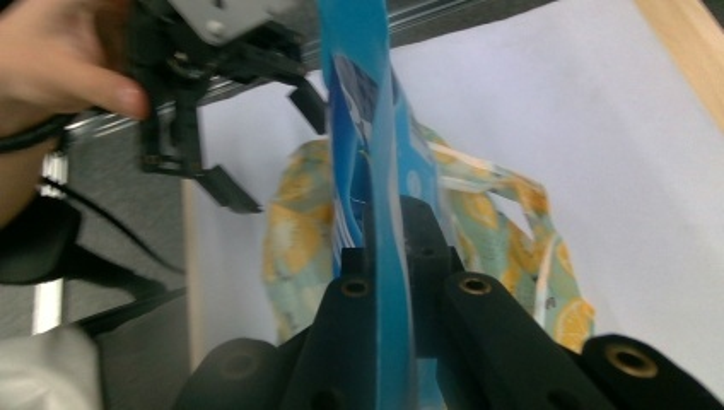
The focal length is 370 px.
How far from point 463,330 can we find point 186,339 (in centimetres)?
47.7

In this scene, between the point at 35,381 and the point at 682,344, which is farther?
the point at 35,381

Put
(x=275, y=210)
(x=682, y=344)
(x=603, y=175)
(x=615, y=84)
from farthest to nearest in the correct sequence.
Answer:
(x=615, y=84) → (x=603, y=175) → (x=682, y=344) → (x=275, y=210)

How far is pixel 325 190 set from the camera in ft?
0.853

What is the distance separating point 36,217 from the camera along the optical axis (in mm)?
372

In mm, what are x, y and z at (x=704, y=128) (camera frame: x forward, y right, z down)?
(329, 306, -67)

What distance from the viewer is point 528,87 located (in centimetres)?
37.1

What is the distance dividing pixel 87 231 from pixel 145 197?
23.0 cm

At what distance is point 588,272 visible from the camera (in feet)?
1.009

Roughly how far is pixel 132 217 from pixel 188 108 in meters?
1.196

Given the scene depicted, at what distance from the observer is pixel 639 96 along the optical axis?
34.8 cm

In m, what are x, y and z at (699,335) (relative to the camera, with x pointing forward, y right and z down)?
(0.280, 0.256, 0.100)

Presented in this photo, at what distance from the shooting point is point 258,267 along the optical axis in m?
0.357

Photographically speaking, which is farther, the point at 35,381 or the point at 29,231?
the point at 35,381

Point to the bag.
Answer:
[513, 257]

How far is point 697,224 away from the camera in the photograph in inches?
12.00

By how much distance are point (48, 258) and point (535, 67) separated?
0.522 metres

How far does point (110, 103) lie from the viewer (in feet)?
0.594
